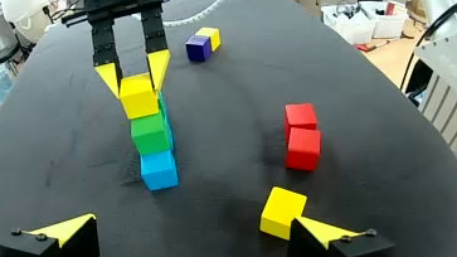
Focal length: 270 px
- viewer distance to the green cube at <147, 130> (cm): 24.1
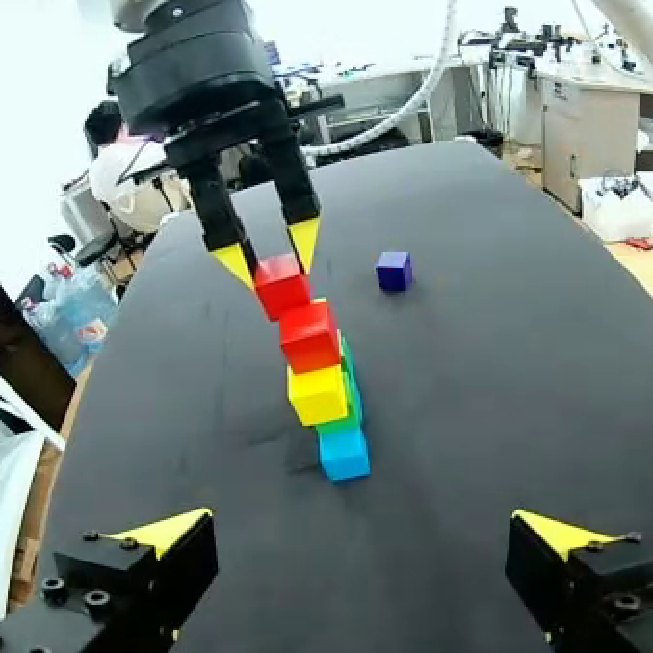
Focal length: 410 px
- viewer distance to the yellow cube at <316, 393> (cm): 24.4
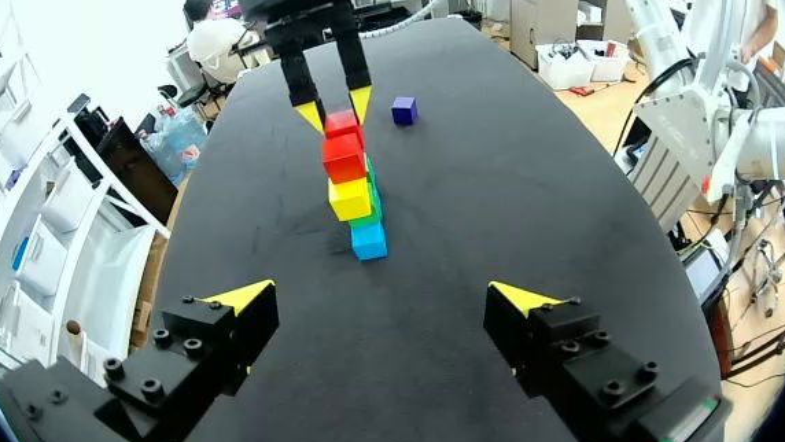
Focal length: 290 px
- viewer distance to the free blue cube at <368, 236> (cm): 28.0
